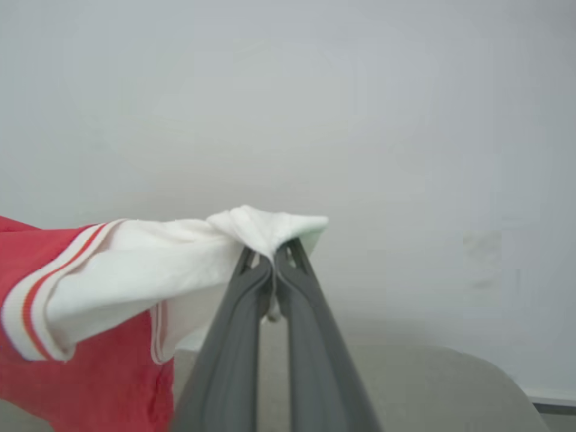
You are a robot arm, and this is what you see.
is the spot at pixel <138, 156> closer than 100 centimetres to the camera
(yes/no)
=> yes
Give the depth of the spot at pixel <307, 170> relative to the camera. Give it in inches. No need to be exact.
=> 20
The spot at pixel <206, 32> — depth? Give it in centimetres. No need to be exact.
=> 44
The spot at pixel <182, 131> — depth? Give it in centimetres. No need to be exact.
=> 51
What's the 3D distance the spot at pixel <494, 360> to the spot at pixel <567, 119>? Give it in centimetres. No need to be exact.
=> 50
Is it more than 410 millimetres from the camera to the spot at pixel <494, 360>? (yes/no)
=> yes
